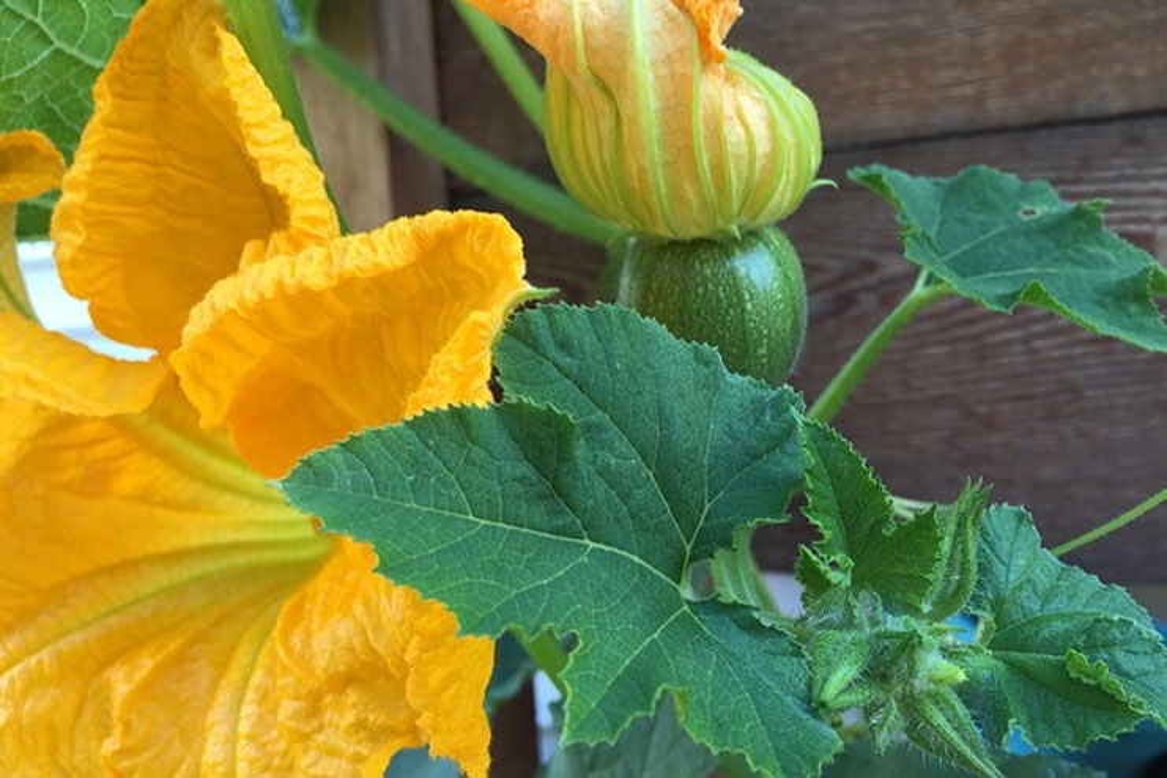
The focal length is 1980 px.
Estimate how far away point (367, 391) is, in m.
0.397
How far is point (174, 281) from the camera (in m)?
0.423
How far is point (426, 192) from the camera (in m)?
0.674
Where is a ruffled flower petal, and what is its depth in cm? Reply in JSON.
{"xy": [353, 333], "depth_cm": 38.2}
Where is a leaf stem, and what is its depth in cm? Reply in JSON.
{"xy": [459, 150], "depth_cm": 59.3}
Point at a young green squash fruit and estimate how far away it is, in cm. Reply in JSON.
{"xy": [722, 295], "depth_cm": 45.8}
